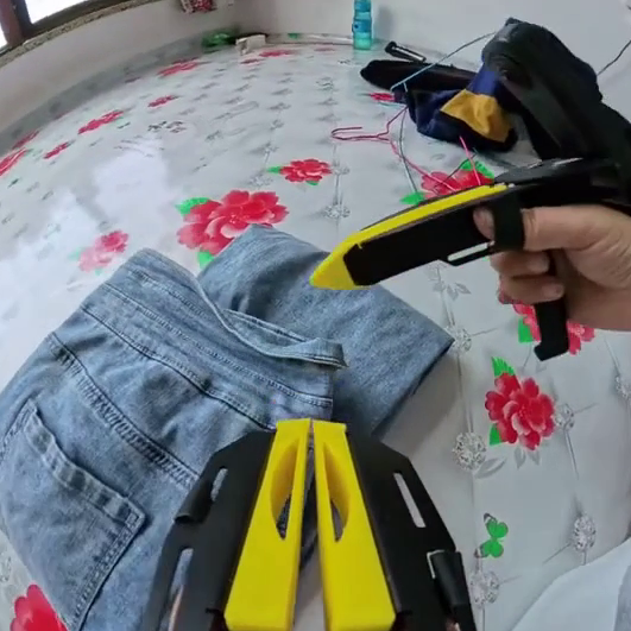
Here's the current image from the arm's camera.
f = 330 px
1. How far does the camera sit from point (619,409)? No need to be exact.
Depth: 29 cm.
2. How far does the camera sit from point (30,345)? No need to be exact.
Depth: 34 cm.
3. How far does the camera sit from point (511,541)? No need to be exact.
Depth: 21 cm.
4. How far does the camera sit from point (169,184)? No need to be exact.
Depth: 52 cm.
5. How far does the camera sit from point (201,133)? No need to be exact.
Depth: 65 cm.
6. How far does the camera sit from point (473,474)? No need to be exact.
Depth: 24 cm.
